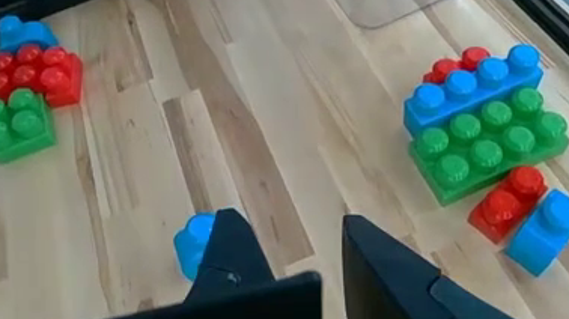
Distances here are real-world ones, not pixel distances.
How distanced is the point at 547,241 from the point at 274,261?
21.9 cm

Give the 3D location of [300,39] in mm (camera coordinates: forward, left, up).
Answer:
(559, -19, 138)

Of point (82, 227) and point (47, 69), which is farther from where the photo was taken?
point (47, 69)

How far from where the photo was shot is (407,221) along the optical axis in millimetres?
427

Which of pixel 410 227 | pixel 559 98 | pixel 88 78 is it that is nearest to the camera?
pixel 410 227

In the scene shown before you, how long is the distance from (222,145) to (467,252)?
25.5 cm

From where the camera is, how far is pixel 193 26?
1.970 feet

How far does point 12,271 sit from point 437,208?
1.297 feet

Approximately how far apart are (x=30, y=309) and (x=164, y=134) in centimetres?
20.3

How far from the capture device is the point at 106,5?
0.651m

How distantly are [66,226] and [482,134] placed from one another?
15.75 inches

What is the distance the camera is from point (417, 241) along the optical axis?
1.362 feet

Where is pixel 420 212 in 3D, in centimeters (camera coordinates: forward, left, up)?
(42.9, -12.1, -4.7)

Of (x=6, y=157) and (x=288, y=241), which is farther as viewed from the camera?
(x=6, y=157)

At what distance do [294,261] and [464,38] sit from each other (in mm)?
304

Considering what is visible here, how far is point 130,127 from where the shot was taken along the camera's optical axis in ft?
1.750

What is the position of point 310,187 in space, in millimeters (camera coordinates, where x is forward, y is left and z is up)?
(459, -25, -26)

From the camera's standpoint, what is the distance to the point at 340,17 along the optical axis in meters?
0.567

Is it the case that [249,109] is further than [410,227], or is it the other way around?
[249,109]

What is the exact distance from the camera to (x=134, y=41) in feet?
1.984

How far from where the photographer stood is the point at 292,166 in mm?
475

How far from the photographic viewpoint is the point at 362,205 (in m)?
0.441

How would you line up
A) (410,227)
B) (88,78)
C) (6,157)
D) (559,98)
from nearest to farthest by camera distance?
(410,227)
(559,98)
(6,157)
(88,78)
